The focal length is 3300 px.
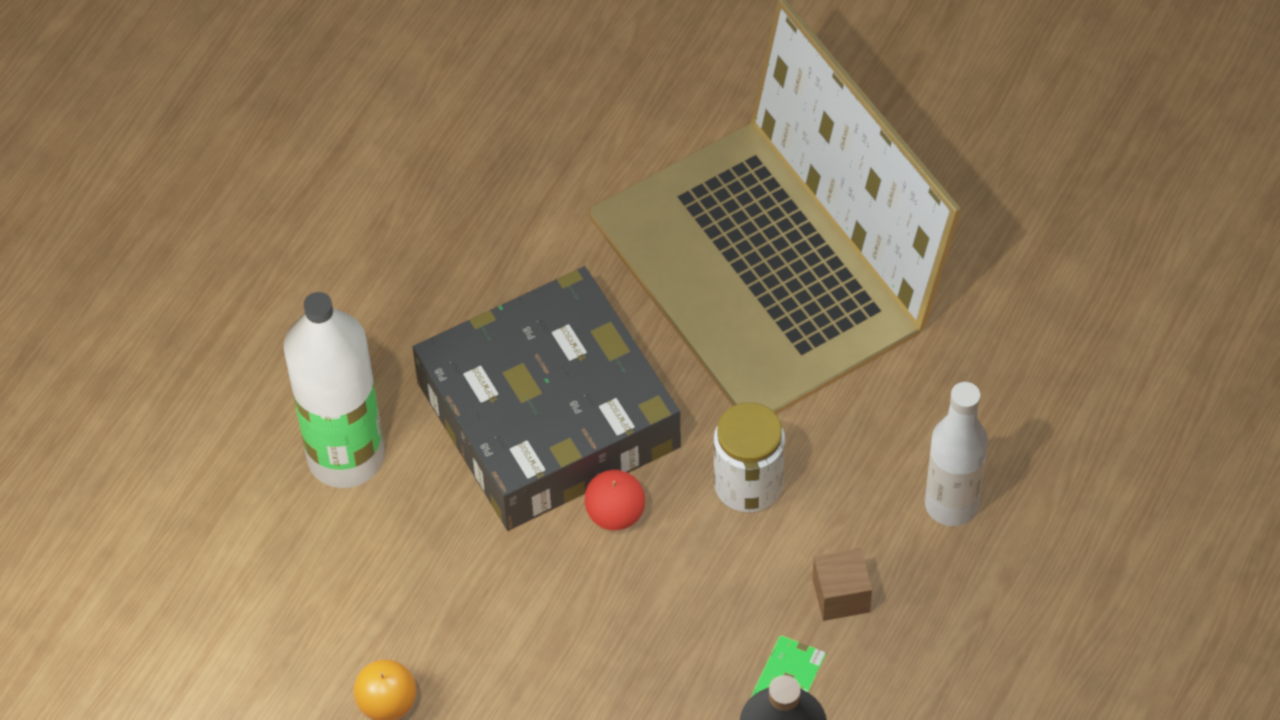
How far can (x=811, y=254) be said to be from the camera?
3.838 metres

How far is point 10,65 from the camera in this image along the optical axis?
4.022 metres

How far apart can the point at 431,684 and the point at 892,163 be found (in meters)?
0.773

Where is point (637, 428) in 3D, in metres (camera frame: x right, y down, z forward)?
(-0.003, 0.075, 3.639)

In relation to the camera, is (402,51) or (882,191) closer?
(882,191)

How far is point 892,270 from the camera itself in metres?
3.782

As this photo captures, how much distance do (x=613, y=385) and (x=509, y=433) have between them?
0.129 metres

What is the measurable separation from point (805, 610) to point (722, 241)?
1.593 ft

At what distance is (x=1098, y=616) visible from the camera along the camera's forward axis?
3.596 metres

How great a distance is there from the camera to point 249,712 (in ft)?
11.658

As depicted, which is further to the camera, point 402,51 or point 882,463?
point 402,51

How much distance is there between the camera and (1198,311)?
12.475ft

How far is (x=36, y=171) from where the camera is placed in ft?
12.918

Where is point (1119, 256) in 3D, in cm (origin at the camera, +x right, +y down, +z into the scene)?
(55.8, -12.0, 384.5)

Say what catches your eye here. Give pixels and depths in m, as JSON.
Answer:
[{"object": "cube", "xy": [842, 584], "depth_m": 3.563}, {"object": "bottle", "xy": [957, 460], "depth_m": 3.540}]

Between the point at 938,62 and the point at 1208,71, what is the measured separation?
12.79 inches

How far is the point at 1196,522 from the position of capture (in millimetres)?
3656
